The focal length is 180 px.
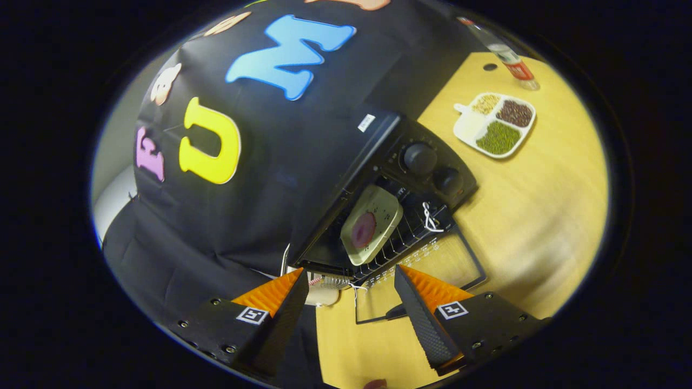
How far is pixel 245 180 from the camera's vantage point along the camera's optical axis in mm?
454

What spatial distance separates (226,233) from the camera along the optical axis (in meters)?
0.566

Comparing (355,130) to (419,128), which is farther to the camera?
(355,130)

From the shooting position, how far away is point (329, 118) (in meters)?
0.370

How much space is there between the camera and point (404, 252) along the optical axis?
0.811 feet

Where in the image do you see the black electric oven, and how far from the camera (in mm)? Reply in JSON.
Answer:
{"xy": [378, 156], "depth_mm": 170}

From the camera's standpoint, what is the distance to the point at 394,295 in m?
0.258

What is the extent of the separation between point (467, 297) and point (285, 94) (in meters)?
0.483

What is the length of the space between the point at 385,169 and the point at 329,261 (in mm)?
242

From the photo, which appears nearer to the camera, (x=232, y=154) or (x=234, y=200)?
(x=232, y=154)

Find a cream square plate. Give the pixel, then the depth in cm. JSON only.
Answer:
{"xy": [378, 214], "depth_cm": 28.5}

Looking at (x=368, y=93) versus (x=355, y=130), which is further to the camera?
(x=368, y=93)

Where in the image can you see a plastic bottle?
(511, 56)

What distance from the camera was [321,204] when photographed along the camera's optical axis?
0.237m

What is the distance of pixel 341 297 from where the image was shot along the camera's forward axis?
411 mm

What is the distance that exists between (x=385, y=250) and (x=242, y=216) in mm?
520

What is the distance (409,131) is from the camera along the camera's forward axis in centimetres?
15.3

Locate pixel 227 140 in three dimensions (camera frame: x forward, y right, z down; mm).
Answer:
(364, -331, -181)

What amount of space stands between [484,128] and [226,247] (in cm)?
94.1

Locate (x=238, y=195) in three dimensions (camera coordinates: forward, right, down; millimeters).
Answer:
(485, -359, -10)
